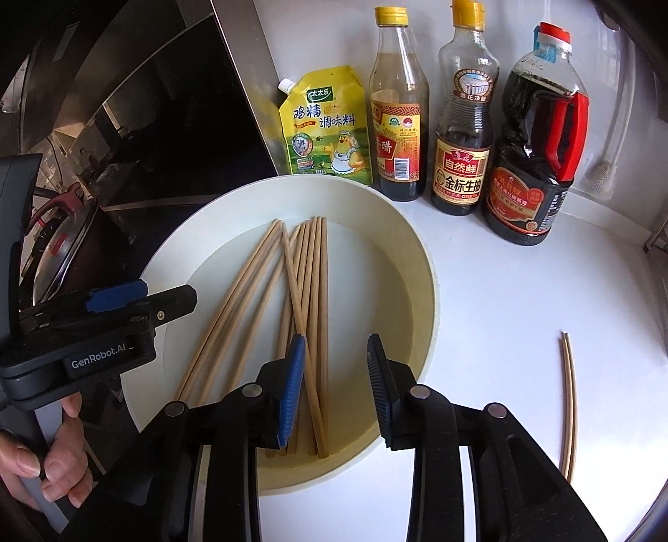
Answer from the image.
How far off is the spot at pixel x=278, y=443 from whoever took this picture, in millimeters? approximately 65 millimeters
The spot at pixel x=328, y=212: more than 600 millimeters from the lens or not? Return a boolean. false
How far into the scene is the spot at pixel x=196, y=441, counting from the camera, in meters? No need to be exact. approximately 0.06 meters
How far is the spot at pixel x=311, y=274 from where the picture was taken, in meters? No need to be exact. approximately 0.24 meters
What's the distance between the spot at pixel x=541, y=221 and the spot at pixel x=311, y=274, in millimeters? approximately 259 millimeters
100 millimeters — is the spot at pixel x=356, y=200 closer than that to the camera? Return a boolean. false
